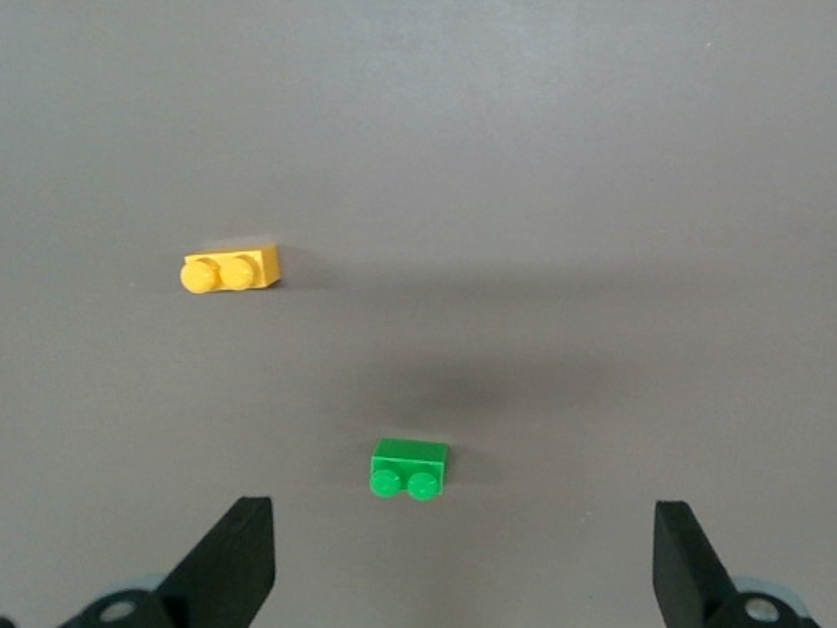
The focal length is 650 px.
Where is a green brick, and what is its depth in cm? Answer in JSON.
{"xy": [411, 467], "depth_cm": 55.8}
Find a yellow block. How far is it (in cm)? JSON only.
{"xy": [227, 270], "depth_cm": 51.1}
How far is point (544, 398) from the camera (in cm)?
59.0
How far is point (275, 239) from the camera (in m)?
0.557
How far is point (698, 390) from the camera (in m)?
0.592
